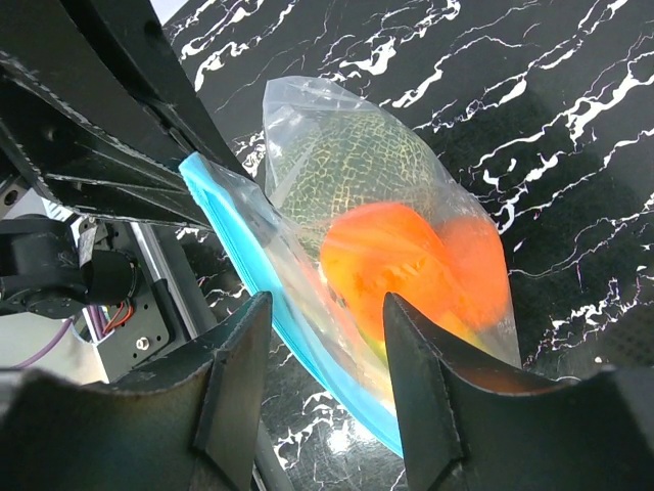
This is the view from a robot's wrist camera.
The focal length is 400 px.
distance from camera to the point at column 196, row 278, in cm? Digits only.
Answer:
44
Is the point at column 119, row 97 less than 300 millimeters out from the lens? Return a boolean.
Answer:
True
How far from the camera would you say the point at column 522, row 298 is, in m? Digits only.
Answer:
0.32
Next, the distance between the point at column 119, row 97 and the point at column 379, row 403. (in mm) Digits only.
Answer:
152
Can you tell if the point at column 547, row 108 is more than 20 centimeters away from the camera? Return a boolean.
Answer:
True
